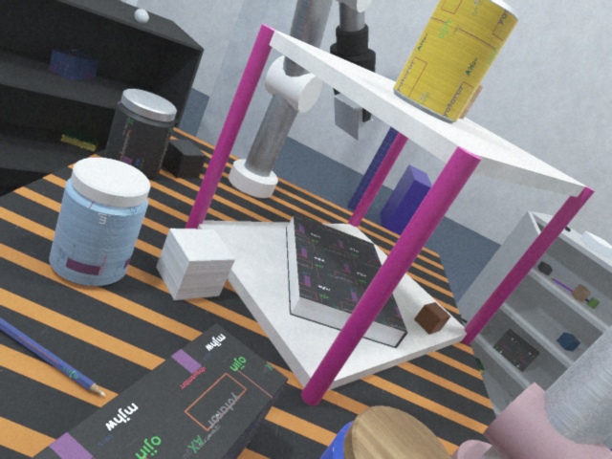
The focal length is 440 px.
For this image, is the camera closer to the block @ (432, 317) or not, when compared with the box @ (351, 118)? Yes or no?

yes

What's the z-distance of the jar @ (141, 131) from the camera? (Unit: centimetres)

58.8

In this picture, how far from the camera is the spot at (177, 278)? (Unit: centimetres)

44.8

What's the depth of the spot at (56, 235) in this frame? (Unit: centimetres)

39.8

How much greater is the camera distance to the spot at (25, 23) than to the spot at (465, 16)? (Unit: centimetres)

99.9

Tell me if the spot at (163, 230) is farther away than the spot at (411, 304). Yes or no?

no

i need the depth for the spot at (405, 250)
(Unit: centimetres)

33.8

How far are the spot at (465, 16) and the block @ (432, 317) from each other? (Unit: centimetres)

36.5

